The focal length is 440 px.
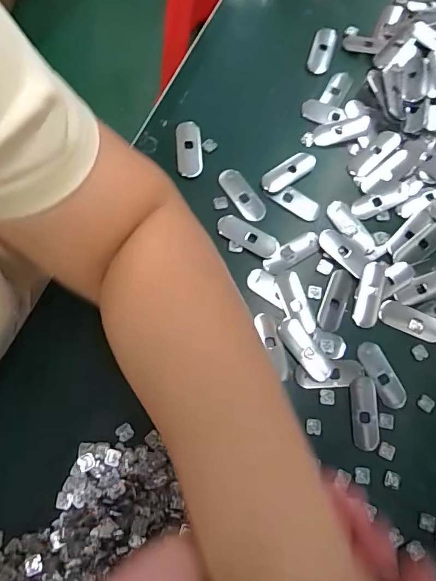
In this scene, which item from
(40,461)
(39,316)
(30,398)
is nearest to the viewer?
(40,461)

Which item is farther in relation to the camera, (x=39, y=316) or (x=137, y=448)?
(x=39, y=316)

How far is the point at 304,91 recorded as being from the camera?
387 mm

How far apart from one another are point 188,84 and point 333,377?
10.83 inches

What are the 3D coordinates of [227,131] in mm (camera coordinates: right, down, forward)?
(8, -137, 374)

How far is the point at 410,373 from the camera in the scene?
12.63 inches

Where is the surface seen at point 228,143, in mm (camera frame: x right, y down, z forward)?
(9, -124, 369)

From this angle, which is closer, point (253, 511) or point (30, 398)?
point (253, 511)

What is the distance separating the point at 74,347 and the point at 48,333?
34 mm

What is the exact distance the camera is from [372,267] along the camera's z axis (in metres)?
0.337

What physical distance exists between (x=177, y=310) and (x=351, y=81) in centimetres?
28.7

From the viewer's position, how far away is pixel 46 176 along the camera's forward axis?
0.632ft

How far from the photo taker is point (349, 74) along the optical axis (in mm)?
388

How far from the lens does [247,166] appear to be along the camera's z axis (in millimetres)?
362

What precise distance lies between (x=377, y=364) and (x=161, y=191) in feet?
0.658

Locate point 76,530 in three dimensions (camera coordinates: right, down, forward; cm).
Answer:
(-8.9, 15.1, 27.4)

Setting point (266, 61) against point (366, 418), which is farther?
point (266, 61)

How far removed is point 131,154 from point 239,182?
0.134 meters

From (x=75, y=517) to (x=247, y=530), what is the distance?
0.522 ft

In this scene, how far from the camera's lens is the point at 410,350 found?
325 mm

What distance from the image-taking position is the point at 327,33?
0.400 meters

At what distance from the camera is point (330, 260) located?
0.341 m

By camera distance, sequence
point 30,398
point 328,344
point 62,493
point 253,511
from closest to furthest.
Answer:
point 253,511
point 62,493
point 328,344
point 30,398
